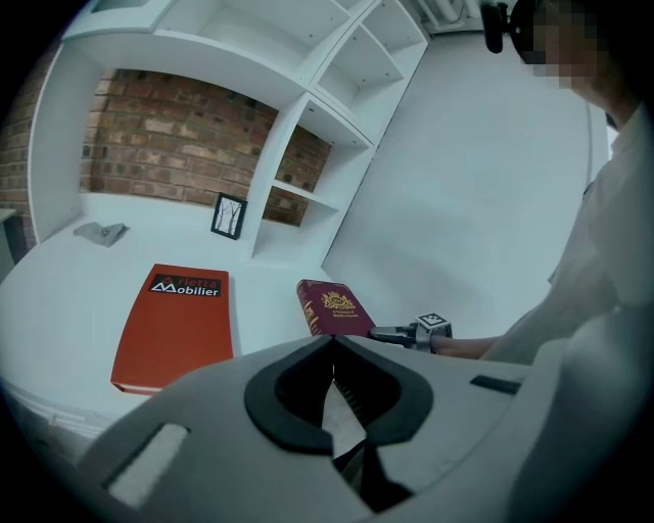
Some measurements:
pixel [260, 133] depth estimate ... 47.6 centimetres
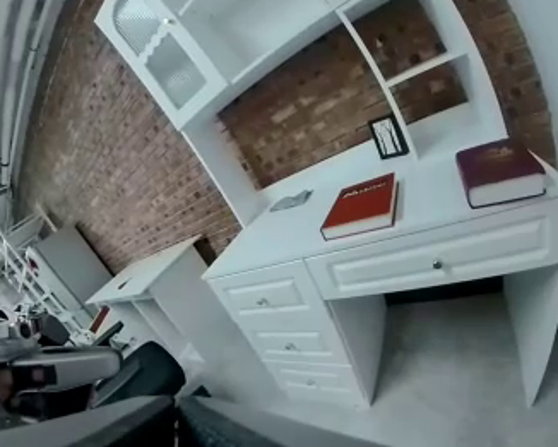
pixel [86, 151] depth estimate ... 168.0 centimetres
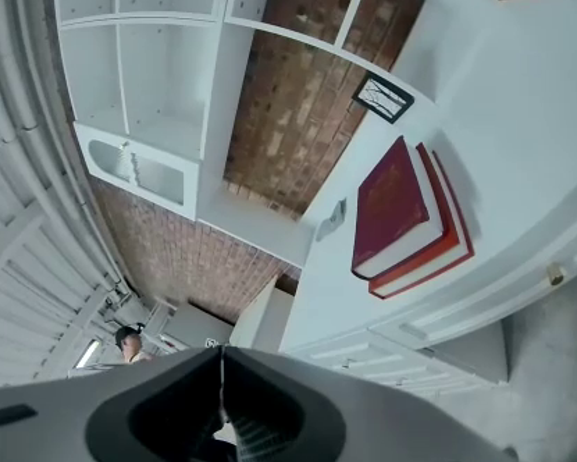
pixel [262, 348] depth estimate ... 115.0 centimetres
